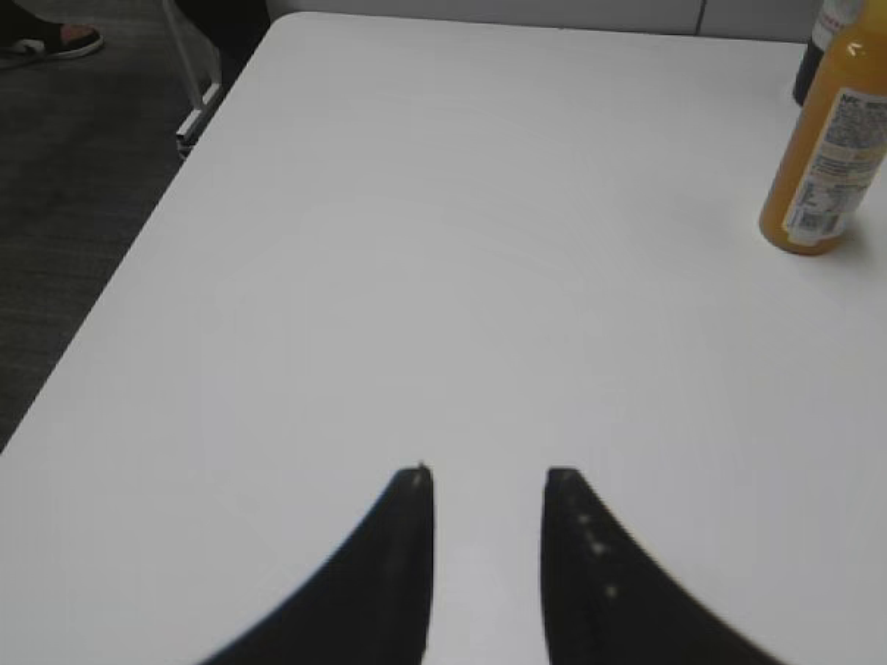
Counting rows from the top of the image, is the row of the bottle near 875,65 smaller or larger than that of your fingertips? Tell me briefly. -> The row number is smaller for the bottle near 875,65.
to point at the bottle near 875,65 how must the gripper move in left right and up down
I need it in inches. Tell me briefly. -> Jog 8.2 in to the right and 2.8 in up.
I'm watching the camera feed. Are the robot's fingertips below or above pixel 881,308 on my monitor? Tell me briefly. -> The robot's fingertips appear below pixel 881,308 in the photo.
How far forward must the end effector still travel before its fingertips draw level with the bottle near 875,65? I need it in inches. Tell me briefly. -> 12.1 in ahead.
